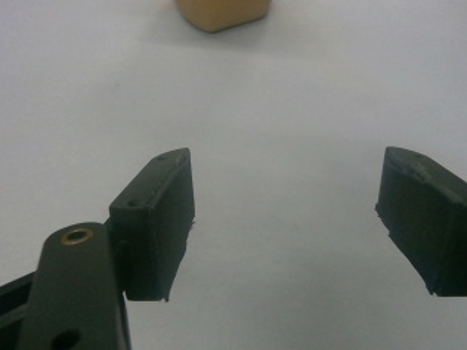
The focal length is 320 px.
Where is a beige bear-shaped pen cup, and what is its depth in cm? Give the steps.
Location: (215, 14)
Endpoints: (182, 14), (265, 14)
Size in the image = 265 - 182 = 83 px
Real size ≈ 5.8 cm
Distance = focal length * real size / size in the image = 320 * 5.8 / 83 = 22.4 cm
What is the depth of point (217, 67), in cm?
20.6
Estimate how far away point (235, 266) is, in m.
0.132
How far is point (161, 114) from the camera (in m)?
0.182
